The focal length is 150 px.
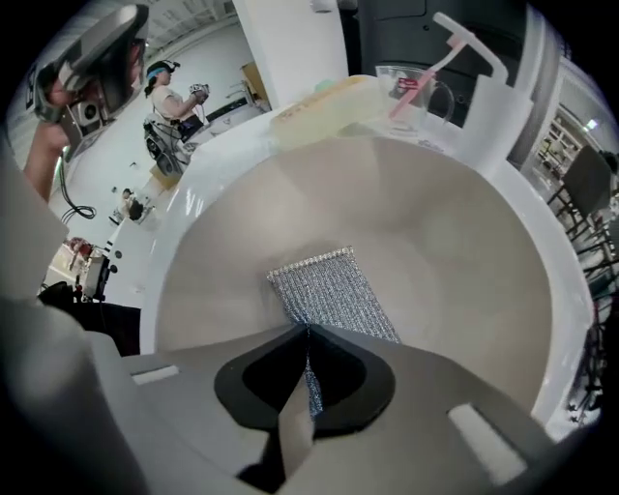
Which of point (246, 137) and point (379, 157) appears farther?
point (246, 137)

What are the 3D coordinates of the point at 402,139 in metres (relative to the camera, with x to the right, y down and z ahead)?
(0.138, -0.166, 0.162)

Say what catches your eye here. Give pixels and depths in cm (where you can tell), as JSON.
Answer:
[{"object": "silver mesh scrubber", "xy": [334, 295]}, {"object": "beige pan", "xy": [445, 243], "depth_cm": 12.4}]

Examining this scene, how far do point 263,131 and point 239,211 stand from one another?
0.324 metres

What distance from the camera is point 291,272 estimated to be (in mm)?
137

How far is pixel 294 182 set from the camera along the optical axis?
0.507 ft

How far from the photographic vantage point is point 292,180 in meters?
0.154

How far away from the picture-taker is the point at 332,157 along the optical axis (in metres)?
0.147

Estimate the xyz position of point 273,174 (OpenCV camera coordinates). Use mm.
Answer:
(-40, -86, 148)

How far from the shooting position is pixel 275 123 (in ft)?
0.713

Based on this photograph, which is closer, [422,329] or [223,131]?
[422,329]

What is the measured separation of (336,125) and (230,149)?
25.8 centimetres

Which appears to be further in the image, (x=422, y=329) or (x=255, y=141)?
(x=255, y=141)

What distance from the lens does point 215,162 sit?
0.910ft

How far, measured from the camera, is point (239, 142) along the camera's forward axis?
302 millimetres

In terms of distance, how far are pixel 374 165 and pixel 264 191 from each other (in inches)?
5.08

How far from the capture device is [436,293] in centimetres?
12.1

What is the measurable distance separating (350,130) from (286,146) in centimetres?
12.6
